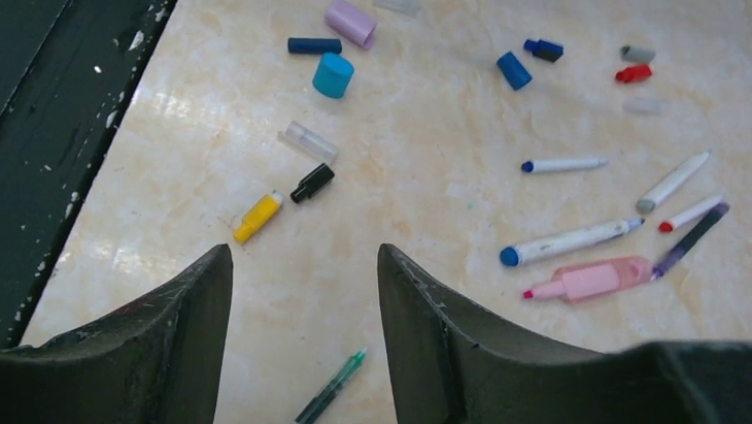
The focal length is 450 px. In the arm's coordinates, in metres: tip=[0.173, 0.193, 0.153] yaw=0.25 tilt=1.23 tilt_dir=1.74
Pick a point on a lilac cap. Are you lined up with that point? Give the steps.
Lilac cap: pixel (347, 20)
Going straight down, the gripper lands at: (253, 309)
Gap right in the picture: about 0.059 m
Gap up in the picture: about 0.221 m
Picture right, in the arm's axes = (cos(yaw), sin(yaw)) = (cos(0.25), sin(0.25)) = (0.969, 0.247)
Picture up, in the arm's axes = (-sin(yaw), cos(yaw)) = (-0.247, 0.969)
Move = gap right * picture right + gap up * picture up = 0.059 * (0.969, 0.247) + 0.221 * (-0.247, 0.969) = (0.003, 0.229) m
Target = tip + move = (0.173, 0.193) + (0.003, 0.229) = (0.176, 0.422) m
Distance to move = sqrt(0.003^2 + 0.229^2) = 0.229 m
Lined up (within 0.02 m)? 0.229 >= 0.02, so no
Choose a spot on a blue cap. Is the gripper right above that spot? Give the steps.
Blue cap: pixel (333, 76)
Going straight down, the gripper lands at: (253, 309)
Gap right in the picture: about 0.045 m
Gap up in the picture: about 0.162 m
Picture right, in the arm's axes = (cos(yaw), sin(yaw)) = (cos(0.25), sin(0.25)) = (0.969, 0.247)
Picture up, in the arm's axes = (-sin(yaw), cos(yaw)) = (-0.247, 0.969)
Move = gap right * picture right + gap up * picture up = 0.045 * (0.969, 0.247) + 0.162 * (-0.247, 0.969) = (0.004, 0.168) m
Target = tip + move = (0.173, 0.193) + (0.004, 0.168) = (0.177, 0.361) m
Distance to move = sqrt(0.004^2 + 0.168^2) = 0.168 m
Lined up (within 0.02 m)? 0.168 >= 0.02, so no
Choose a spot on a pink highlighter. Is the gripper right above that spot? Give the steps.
Pink highlighter: pixel (584, 281)
Going straight down, the gripper lands at: (253, 309)
Gap right in the picture: about 0.239 m
Gap up in the picture: about 0.025 m
Picture right, in the arm's axes = (cos(yaw), sin(yaw)) = (cos(0.25), sin(0.25)) = (0.969, 0.247)
Picture up, in the arm's axes = (-sin(yaw), cos(yaw)) = (-0.247, 0.969)
Move = gap right * picture right + gap up * picture up = 0.239 * (0.969, 0.247) + 0.025 * (-0.247, 0.969) = (0.225, 0.083) m
Target = tip + move = (0.173, 0.193) + (0.225, 0.083) = (0.398, 0.276) m
Distance to move = sqrt(0.225^2 + 0.083^2) = 0.240 m
Lined up (within 0.02 m)? 0.240 >= 0.02, so no
